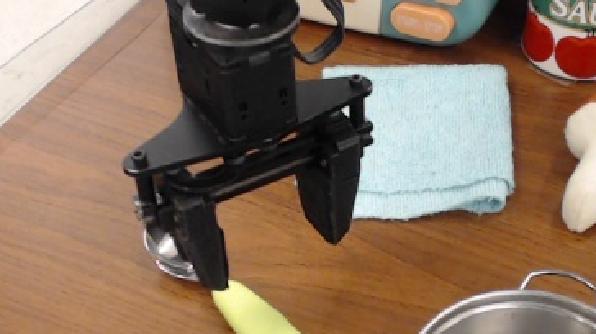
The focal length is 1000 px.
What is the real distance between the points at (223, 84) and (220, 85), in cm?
0.3
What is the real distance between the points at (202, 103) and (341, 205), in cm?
7.2
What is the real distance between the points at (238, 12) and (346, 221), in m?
0.113
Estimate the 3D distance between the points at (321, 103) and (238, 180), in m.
0.043
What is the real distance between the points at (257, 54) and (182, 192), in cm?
5.9
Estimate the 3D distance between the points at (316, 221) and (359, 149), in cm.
4.7
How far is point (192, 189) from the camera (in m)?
0.364
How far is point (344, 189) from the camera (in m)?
0.400
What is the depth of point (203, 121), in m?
0.371
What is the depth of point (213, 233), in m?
0.375
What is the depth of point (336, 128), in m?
0.390
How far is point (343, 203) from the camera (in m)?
0.405
